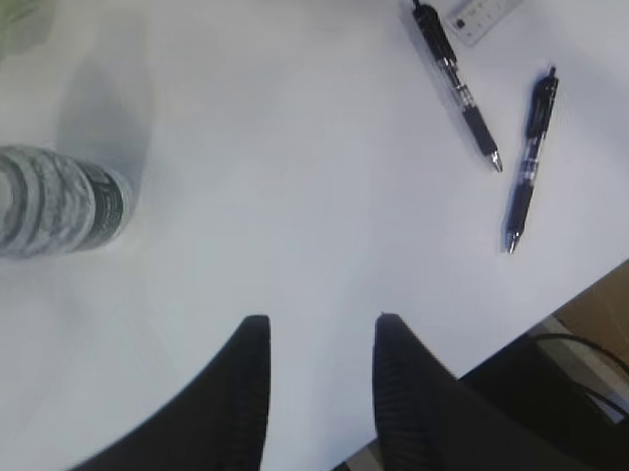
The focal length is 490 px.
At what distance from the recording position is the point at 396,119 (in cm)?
37.3

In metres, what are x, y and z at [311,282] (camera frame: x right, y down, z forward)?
(-0.002, 0.035, 0.372)

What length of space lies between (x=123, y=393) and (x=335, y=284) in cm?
17.1

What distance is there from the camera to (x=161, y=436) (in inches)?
2.84

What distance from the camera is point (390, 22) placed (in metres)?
0.37

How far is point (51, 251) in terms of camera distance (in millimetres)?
257

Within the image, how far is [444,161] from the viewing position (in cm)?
37.8

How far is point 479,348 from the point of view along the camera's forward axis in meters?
0.39

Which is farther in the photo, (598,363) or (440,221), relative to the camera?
(598,363)

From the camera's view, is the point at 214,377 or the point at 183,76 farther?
the point at 183,76

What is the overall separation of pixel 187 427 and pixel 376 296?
12.25 inches

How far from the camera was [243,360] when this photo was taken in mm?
95

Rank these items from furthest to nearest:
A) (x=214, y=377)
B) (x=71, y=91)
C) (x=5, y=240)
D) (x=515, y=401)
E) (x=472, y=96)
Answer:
(x=515, y=401) > (x=472, y=96) > (x=71, y=91) > (x=5, y=240) > (x=214, y=377)

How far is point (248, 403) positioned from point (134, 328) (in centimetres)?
29.6

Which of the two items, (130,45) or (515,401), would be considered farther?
(515,401)

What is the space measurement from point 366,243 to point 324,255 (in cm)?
3.3

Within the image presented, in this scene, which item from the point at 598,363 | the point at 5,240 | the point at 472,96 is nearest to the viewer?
the point at 5,240

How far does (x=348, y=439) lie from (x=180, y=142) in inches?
10.01

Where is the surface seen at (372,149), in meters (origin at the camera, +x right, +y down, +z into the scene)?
(0.044, -0.065, 0.372)

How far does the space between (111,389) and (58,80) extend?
221mm

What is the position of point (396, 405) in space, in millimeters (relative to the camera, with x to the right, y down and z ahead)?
(15, 32, 95)

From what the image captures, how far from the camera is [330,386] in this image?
37.8 cm

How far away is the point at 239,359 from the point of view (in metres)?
0.10
